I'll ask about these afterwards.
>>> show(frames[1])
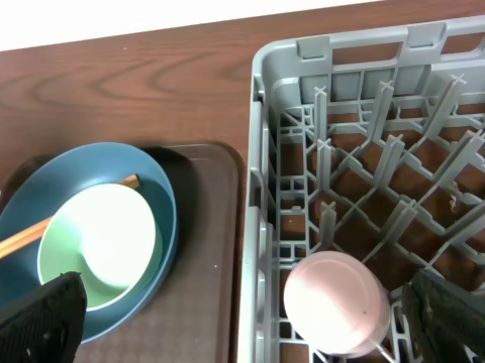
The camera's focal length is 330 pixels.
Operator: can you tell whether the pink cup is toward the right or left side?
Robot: right
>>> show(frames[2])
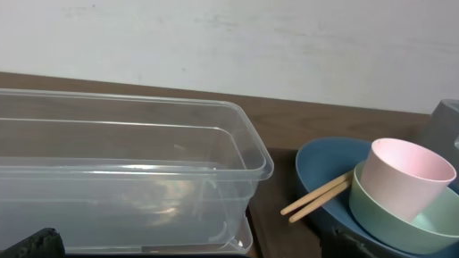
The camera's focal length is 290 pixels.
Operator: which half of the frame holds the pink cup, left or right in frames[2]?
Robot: right
